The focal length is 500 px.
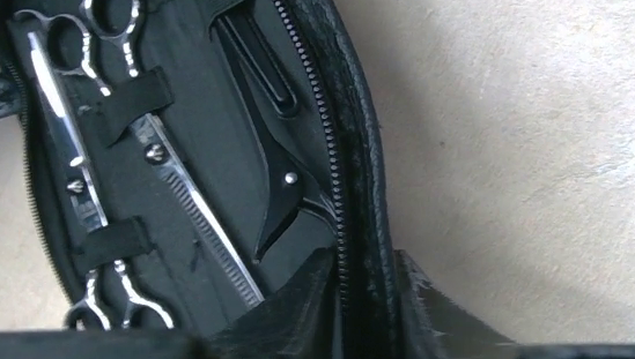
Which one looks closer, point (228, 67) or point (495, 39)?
point (495, 39)

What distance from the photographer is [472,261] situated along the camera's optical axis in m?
0.160

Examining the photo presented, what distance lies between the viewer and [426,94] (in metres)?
0.162

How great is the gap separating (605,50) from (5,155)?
0.877 feet

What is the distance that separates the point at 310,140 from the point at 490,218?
6.5 centimetres

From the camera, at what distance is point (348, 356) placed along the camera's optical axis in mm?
131

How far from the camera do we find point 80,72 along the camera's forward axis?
0.219 meters

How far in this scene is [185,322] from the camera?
20.9 cm

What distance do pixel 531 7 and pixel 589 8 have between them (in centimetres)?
1.6

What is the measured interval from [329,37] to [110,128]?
0.116 metres

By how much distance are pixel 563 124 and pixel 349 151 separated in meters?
0.067

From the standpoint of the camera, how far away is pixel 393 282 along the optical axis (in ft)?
0.387

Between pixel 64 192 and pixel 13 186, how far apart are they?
1.85 inches

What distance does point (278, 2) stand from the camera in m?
0.150

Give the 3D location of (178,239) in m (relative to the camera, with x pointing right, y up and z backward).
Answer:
(-0.054, -0.024, -0.206)

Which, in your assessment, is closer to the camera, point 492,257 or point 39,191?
point 492,257

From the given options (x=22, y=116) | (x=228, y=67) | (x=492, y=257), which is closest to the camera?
(x=492, y=257)

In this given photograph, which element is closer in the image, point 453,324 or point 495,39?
point 453,324

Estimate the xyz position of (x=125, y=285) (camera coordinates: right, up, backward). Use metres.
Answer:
(-0.079, -0.044, -0.218)

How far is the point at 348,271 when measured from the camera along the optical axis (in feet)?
0.417

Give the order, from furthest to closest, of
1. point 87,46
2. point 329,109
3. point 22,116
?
1. point 22,116
2. point 87,46
3. point 329,109

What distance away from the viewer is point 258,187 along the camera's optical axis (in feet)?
0.607

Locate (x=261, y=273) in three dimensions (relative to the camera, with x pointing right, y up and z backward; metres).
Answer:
(-0.020, -0.035, -0.189)
